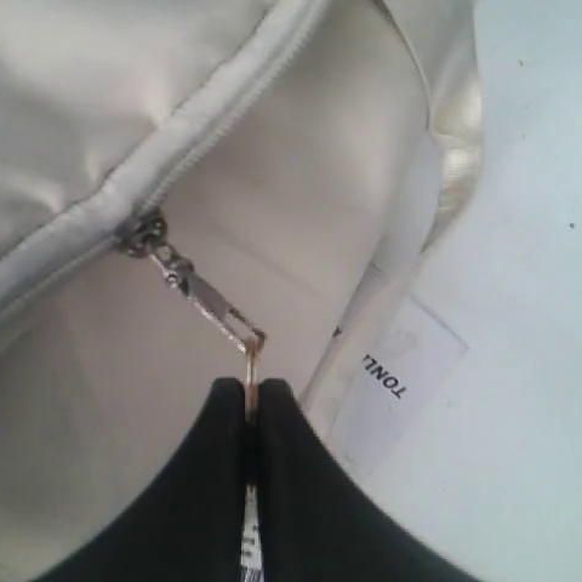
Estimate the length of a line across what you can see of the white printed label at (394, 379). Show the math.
Physical size ≈ 6.7 cm
Opposite edges: (340, 453), (438, 320)
Apparent size = √((438 - 340)² + (453 - 320)²) = 165 px
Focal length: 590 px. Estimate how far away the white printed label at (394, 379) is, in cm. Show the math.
Depth = focal length × physical size / apparent size = 590 × 6.7 / 165 = 24.0 cm
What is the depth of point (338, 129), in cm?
26.1
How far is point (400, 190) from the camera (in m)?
0.26
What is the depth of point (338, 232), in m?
0.25
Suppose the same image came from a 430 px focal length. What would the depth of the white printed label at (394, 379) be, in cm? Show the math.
Depth = focal length × physical size / apparent size = 430 × 6.7 / 165 = 17.5 cm
